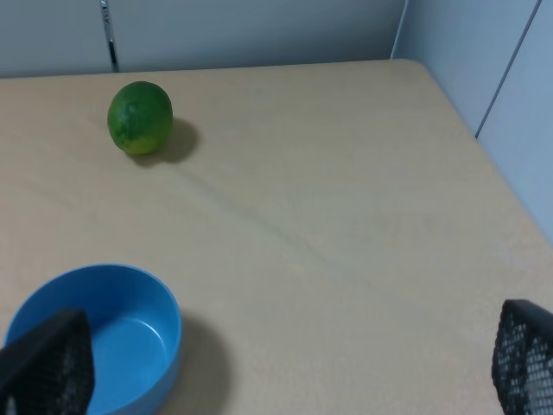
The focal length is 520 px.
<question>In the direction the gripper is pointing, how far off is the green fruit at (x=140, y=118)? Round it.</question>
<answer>0.41 meters</answer>
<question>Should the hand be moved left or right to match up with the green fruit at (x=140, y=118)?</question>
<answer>Left</answer>
